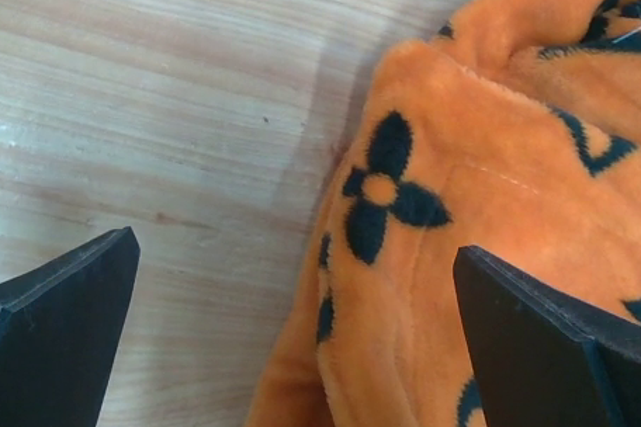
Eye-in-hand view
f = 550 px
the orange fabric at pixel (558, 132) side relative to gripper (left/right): right
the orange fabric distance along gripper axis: 2 inches
